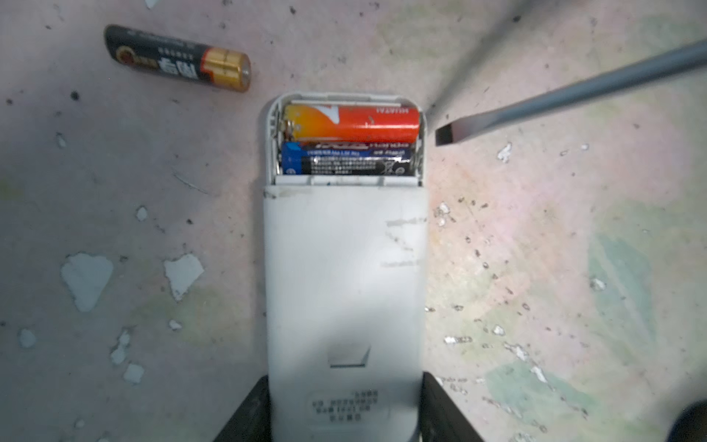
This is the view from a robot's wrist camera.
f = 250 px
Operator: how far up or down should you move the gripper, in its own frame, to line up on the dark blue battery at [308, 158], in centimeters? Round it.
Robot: 7 cm up.
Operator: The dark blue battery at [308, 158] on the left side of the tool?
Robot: Yes.
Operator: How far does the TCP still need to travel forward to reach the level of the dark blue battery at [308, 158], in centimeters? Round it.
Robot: 2 cm.
